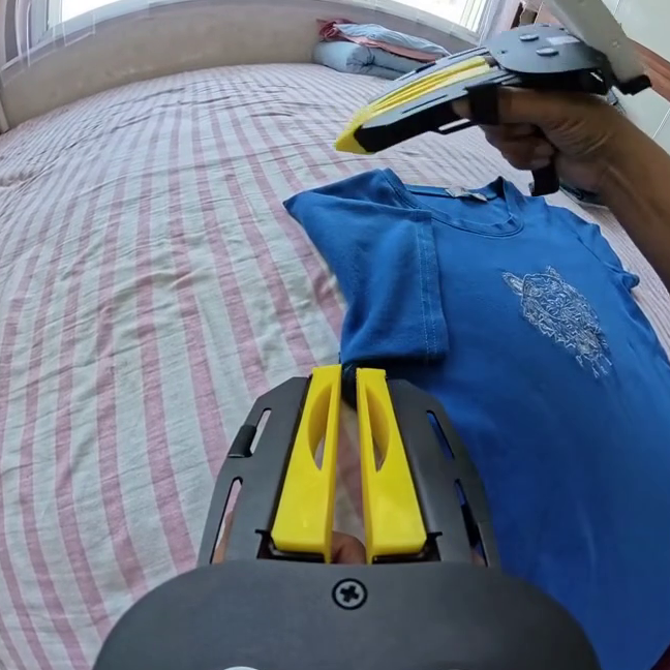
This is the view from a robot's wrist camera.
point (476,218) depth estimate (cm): 53
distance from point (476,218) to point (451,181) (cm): 16
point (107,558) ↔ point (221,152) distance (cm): 75
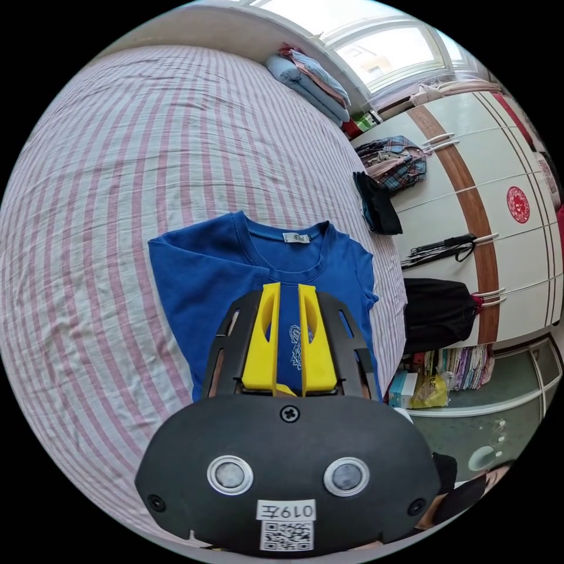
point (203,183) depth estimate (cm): 33
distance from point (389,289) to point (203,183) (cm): 117
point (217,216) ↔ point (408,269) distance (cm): 274
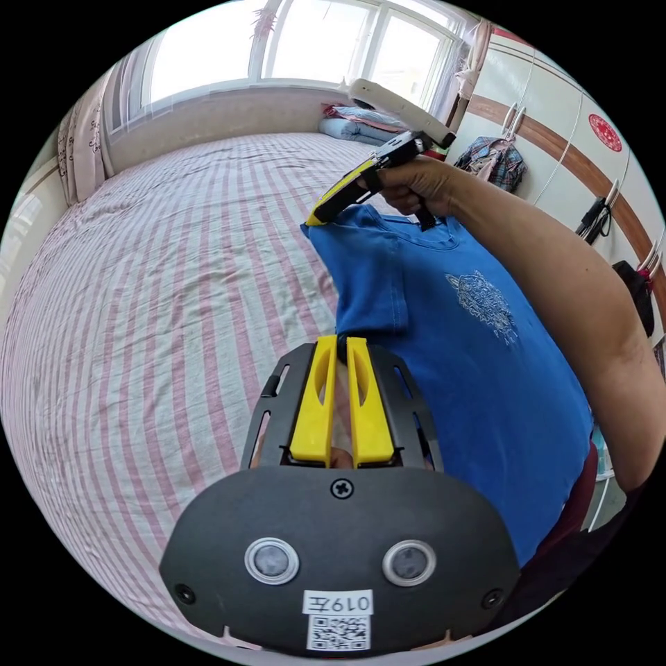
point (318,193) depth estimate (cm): 54
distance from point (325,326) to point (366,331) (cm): 7
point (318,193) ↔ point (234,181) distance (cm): 35
